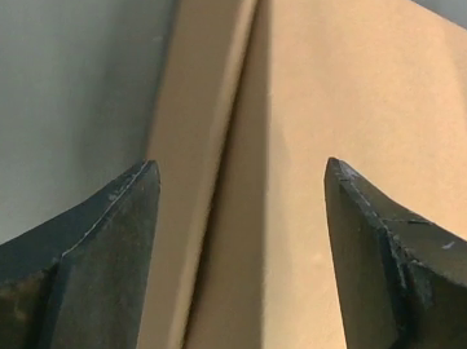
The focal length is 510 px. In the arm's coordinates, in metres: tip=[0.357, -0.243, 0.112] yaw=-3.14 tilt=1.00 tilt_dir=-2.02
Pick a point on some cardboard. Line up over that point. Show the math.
Cardboard: at (300, 62)
Where the gripper would land: (121, 149)
Gap right in the image ≈ 0.039 m
Gap up in the image ≈ 0.036 m
Image right, in the arm's axes = (cos(yaw), sin(yaw)) = (cos(-3.14), sin(-3.14)) = (-1.000, -0.002)
Image up, in the arm's axes = (-sin(yaw), cos(yaw)) = (0.002, -1.000)
Move = gap right × image right + gap up × image up = 0.039 × (-1.000, -0.002) + 0.036 × (0.002, -1.000) = (-0.039, -0.036) m
New position = tip + move = (0.357, -0.243) + (-0.039, -0.036) = (0.318, -0.279) m
Length of the move = √((-0.039)² + (-0.036)²) = 0.053 m
Lined up to begin with (within 0.02 m)? 0.053 ≥ 0.02, so no
